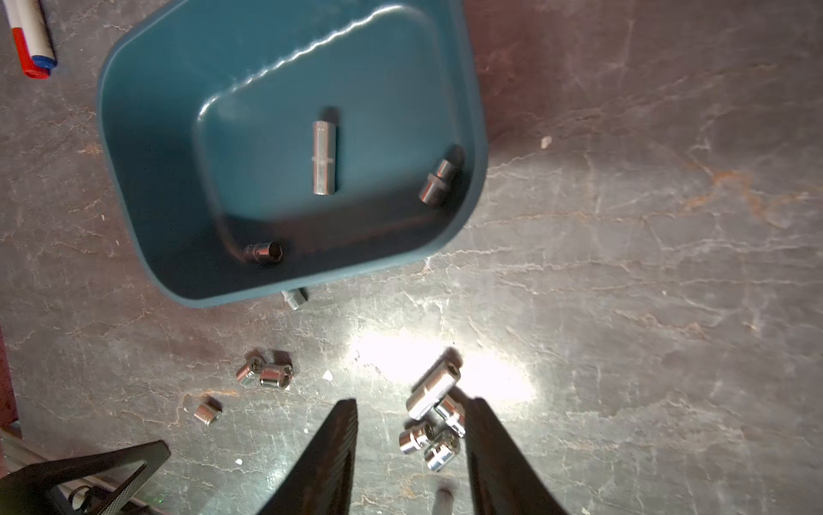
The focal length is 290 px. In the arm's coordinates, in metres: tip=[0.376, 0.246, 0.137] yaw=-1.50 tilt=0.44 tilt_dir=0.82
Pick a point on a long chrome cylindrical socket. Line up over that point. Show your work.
Long chrome cylindrical socket: pixel (430, 392)
Going straight down, the gripper lands at: (458, 300)
Gap right in the image ≈ -0.018 m
Gap up in the image ≈ -0.064 m
Image right, in the arm's axes = (cos(yaw), sin(yaw)) = (cos(-1.50), sin(-1.50)) = (0.071, -0.997)
Image up, in the arm's axes = (-sin(yaw), cos(yaw)) = (0.997, 0.071)
Move = gap right × image right + gap up × image up = -0.018 × (0.071, -0.997) + (-0.064) × (0.997, 0.071) = (-0.065, 0.013) m
Goal = tip + move = (0.376, 0.246) + (-0.065, 0.013) = (0.311, 0.259) m
Length of the move = √((-0.065)² + 0.013²) = 0.066 m
Lined up before the move (within 0.02 m)? 0.066 ≥ 0.02, so no
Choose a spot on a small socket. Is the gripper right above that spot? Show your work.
Small socket: pixel (275, 374)
Going straight down, the gripper lands at: (458, 300)
Gap right in the image ≈ -0.155 m
Gap up in the image ≈ -0.073 m
Image right, in the arm's axes = (cos(yaw), sin(yaw)) = (cos(-1.50), sin(-1.50)) = (0.071, -0.997)
Image up, in the arm's axes = (-sin(yaw), cos(yaw)) = (0.997, 0.071)
Move = gap right × image right + gap up × image up = -0.155 × (0.071, -0.997) + (-0.073) × (0.997, 0.071) = (-0.084, 0.149) m
Goal = tip + move = (0.376, 0.246) + (-0.084, 0.149) = (0.292, 0.395) m
Length of the move = √((-0.084)² + 0.149²) = 0.171 m
Lined up (within 0.02 m)? 0.171 ≥ 0.02, so no
